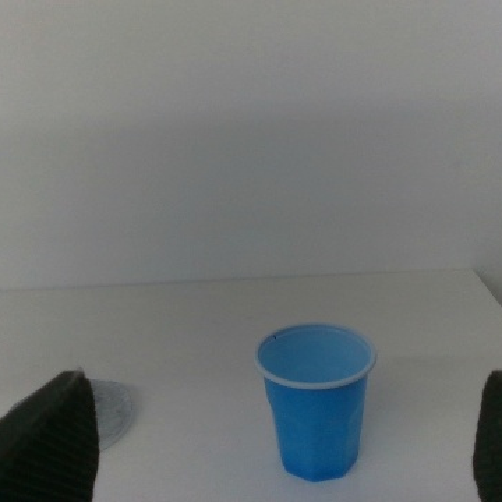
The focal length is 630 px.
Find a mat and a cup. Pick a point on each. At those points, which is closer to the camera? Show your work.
Mat: at (112, 409), depth ≈ 45.2 cm
Cup: at (320, 420), depth ≈ 35.8 cm
Depths: 35.8 < 45.2
Closer: cup
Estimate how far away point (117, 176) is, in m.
0.624
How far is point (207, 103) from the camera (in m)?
0.601
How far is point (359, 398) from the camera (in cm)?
36.4
